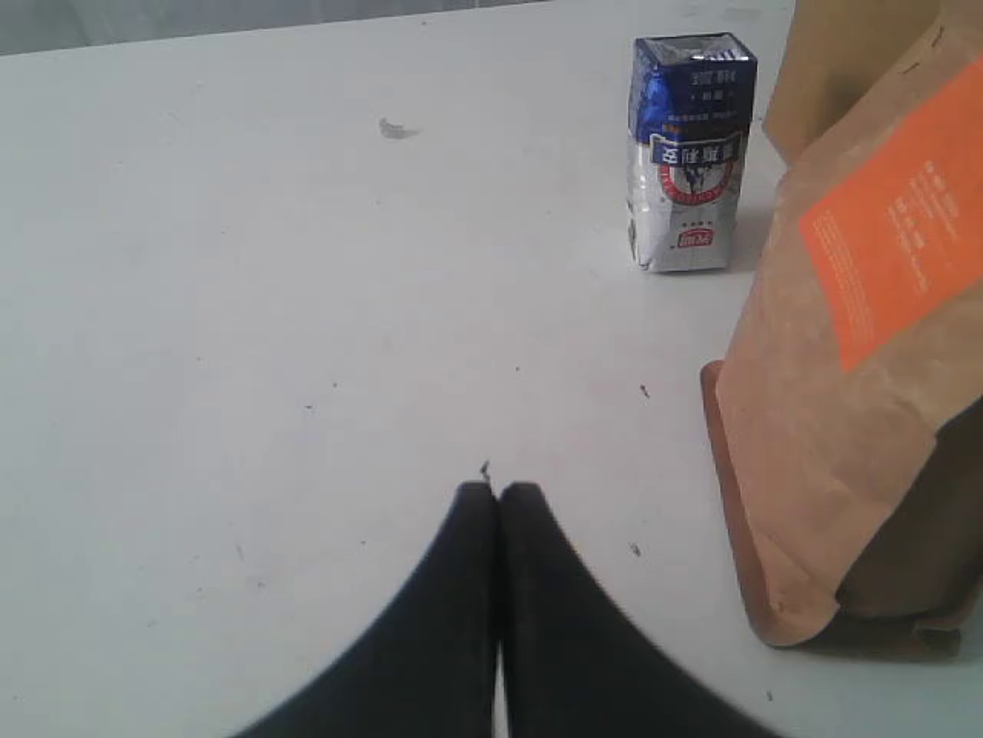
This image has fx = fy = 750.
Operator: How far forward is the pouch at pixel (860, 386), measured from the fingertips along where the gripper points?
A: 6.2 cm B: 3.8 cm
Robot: A
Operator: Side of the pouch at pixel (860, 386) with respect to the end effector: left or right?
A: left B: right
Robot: B
